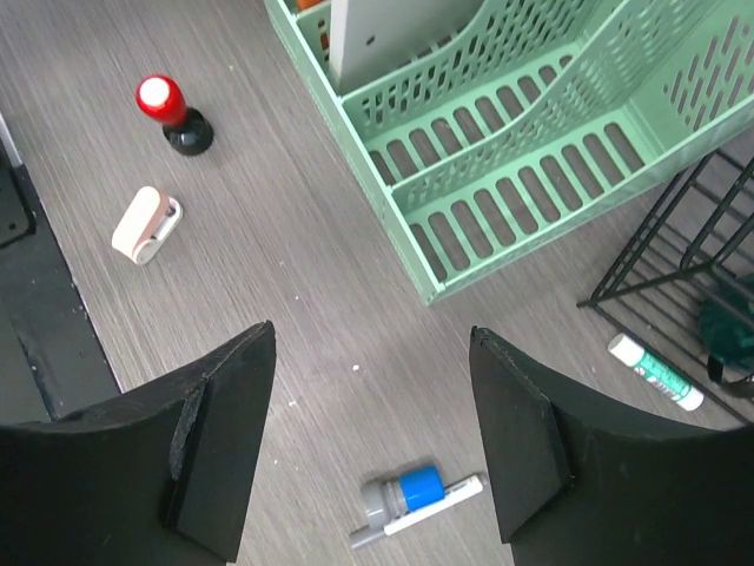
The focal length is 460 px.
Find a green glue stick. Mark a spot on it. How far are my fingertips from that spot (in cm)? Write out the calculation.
Where the fingertips would meet: pixel (370, 338), depth ≈ 14.9 cm
Green glue stick: pixel (624, 348), depth ≈ 38.2 cm
Forward = object depth − fingertip depth = 38.2 − 14.9 = 23.3 cm
Right of the fingertips ≈ 20.8 cm
Down from the fingertips ≈ 3.7 cm
Total distance = √(forward² + right² + down²) = √(23.3² + 20.8² + 3.7²) = 31.5 cm
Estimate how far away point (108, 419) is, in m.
0.072
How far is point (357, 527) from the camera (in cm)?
37.7
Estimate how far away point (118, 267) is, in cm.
41.5
